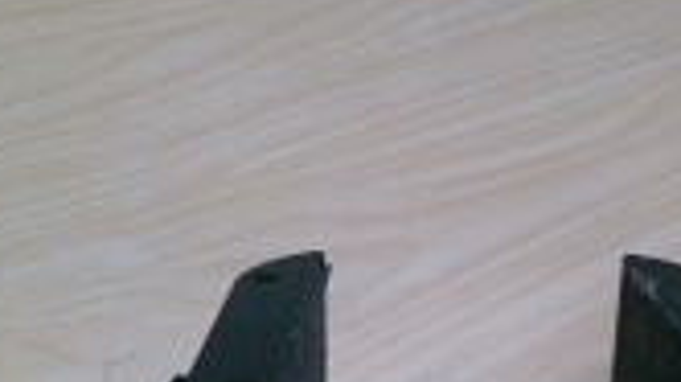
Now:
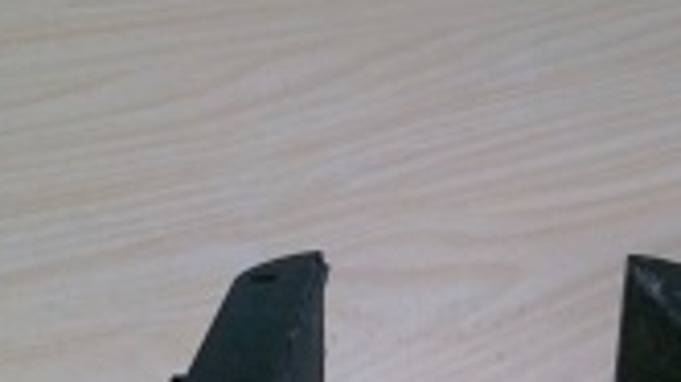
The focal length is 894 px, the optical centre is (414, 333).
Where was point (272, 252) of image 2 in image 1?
[152, 247]
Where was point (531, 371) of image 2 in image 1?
[426, 354]
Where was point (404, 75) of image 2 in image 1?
[299, 50]
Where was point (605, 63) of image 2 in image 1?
[515, 23]
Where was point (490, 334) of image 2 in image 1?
[383, 318]
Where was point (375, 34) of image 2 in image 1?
[269, 9]
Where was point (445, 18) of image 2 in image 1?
out of view
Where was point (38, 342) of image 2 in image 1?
out of view
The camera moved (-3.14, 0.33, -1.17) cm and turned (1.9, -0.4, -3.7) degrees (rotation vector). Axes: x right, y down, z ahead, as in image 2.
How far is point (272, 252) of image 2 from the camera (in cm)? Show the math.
In image 1: (152, 247)
Lens distortion: small
Corrected for the turn = (152, 247) rotated by (-1.9, 0.4, 3.7) degrees = (165, 261)
Parallax in x = 165 - 272 = -107 px
Pixels from centre = 165 - 414 = -249 px
Depth = (focal length * move right - pixels from centre * move ahead) / parallax = (894 * (-3.14) - (-249) * (-1.17)) / (-107) = (-2807.16 - 291.33) / (-107) = -3098.49 / (-107) = 29.0 cm
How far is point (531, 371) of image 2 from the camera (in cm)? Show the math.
In image 1: (426, 354)
Lens distortion: small
Corrected for the turn = (426, 354) rotated by (-1.9, 0.4, 3.7) degrees = (430, 385)
Parallax in x = 430 - 531 = -101 px
Pixels from centre = 430 - 414 = 16 px
Depth = (focal length * move right - pixels from centre * move ahead) / parallax = (894 * (-3.14) - 16 * (-1.17)) / (-101) = (-2807.16 - (-18.72)) / (-101) = -2788.44 / (-101) = 27.6 cm
